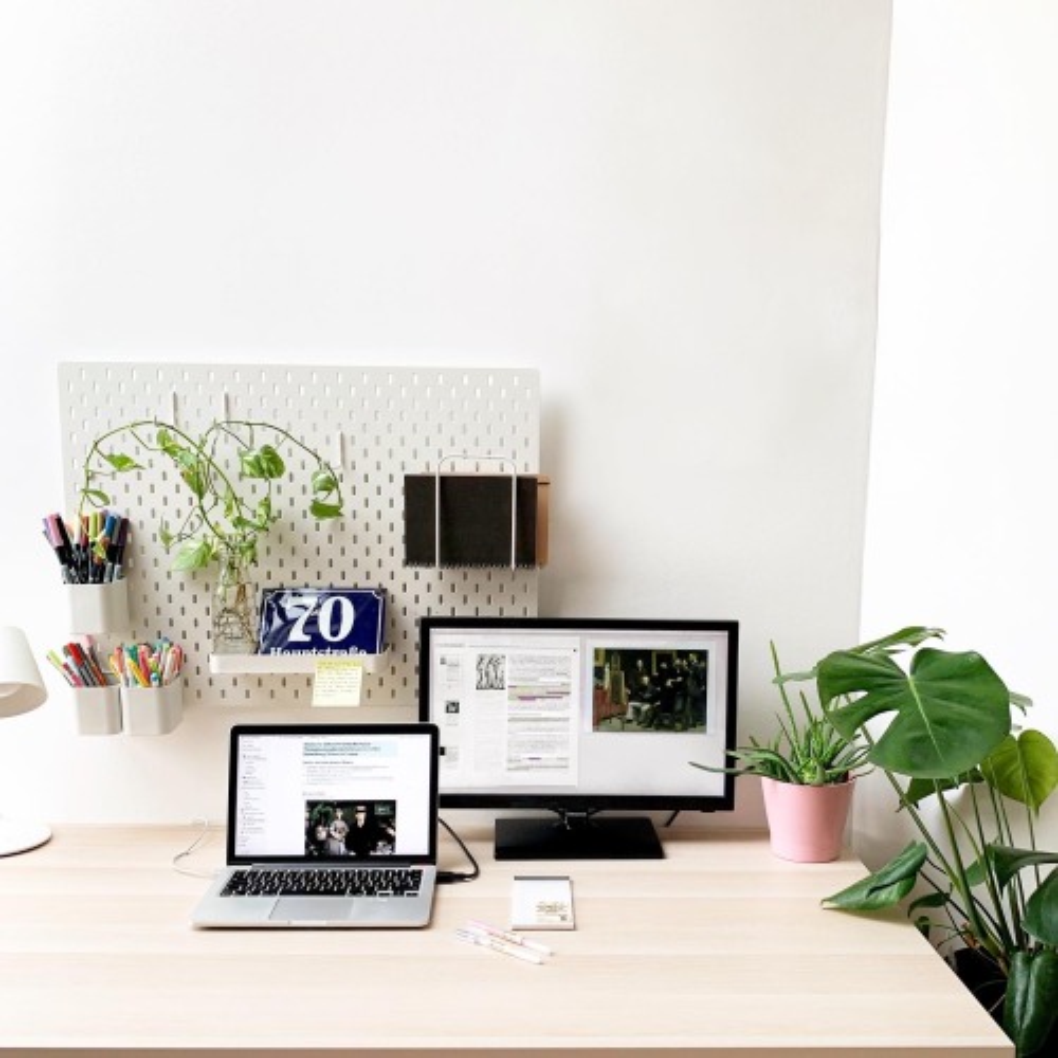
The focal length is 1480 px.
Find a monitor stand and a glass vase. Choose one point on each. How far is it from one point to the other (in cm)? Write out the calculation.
Monitor stand: pixel (576, 838), depth ≈ 223.3 cm
Glass vase: pixel (233, 608), depth ≈ 224.2 cm
Difference across the image ≈ 62.3 cm
Depth difference = 224.2 - 223.3 = 0.9 cm
Total distance = √(difference across the image² + depth difference²) = √(62.3² + 0.9²) = 62.3 cm
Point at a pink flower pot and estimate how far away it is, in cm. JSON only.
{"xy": [807, 819], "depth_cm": 216.4}
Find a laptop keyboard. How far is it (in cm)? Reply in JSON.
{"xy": [324, 883], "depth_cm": 205.5}
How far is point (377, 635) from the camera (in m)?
2.228
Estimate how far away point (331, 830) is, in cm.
212.6
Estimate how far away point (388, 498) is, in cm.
227.3
